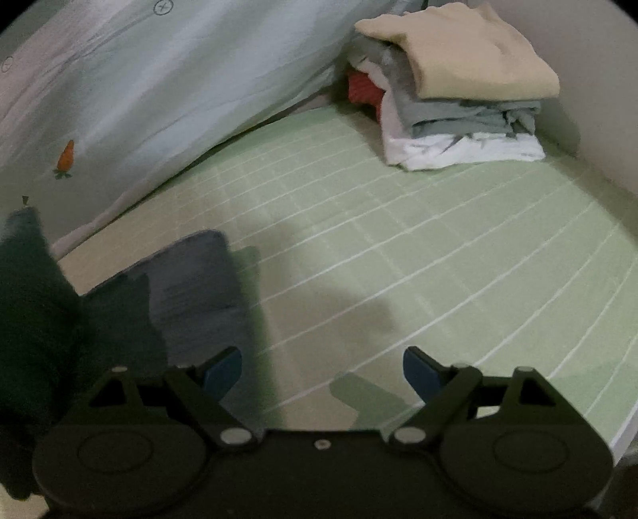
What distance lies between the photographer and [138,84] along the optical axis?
28.2cm

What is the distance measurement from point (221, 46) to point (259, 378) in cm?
41.6

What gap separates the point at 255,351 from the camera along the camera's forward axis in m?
0.22

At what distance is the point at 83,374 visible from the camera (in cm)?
20.8

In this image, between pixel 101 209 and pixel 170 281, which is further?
pixel 101 209

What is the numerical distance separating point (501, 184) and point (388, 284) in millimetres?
201

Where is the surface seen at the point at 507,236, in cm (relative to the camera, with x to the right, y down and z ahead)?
(17.3, -4.0, 24.4)

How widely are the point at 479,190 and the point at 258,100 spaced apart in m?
0.36

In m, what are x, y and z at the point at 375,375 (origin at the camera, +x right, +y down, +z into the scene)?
(0.033, 0.065, 0.192)

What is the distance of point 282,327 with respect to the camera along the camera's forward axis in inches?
9.03

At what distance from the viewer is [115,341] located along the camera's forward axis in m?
0.23

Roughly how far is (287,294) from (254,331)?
0.04 m

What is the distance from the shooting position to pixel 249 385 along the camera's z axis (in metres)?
0.19

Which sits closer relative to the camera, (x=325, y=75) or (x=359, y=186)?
(x=359, y=186)

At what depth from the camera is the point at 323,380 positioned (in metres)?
0.20

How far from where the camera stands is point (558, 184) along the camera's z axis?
0.28 metres

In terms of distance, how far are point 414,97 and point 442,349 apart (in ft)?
0.84

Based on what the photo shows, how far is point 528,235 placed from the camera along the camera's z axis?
0.24 meters

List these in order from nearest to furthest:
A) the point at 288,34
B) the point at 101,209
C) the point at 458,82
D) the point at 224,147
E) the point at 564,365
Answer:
1. the point at 564,365
2. the point at 458,82
3. the point at 288,34
4. the point at 101,209
5. the point at 224,147

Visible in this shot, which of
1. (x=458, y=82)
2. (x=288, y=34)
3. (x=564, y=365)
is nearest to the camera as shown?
(x=564, y=365)

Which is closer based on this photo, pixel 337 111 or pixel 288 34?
pixel 288 34

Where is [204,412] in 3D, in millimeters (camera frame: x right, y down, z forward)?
(-29, 33, 63)

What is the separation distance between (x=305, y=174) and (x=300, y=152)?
0.230ft
